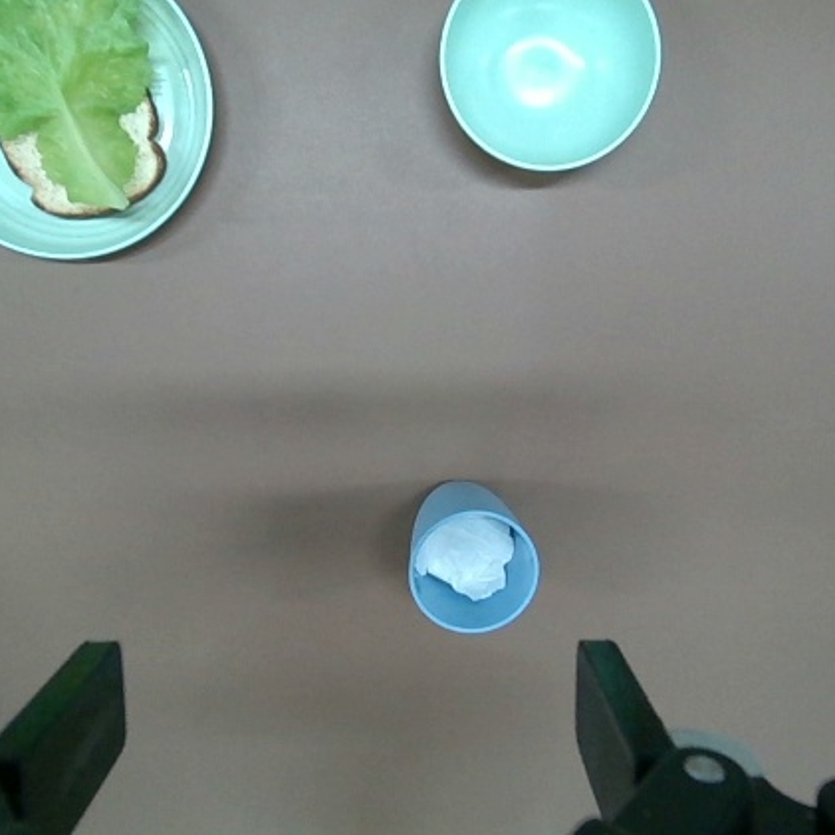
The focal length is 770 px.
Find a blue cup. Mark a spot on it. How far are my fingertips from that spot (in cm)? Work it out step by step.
Where the fingertips would meet: pixel (352, 658), depth ≈ 16.4 cm
Blue cup: pixel (459, 498), depth ≈ 51.2 cm
Forward = object depth − fingertip depth = 51.2 − 16.4 = 34.8 cm
Right of the fingertips ≈ 4.9 cm
Down from the fingertips ≈ 2.5 cm
Straight-line distance = √(forward² + right² + down²) = √(34.8² + 4.9² + 2.5²) = 35.2 cm
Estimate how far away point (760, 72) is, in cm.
52.8
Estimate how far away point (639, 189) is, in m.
0.54
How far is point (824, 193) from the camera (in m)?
0.54
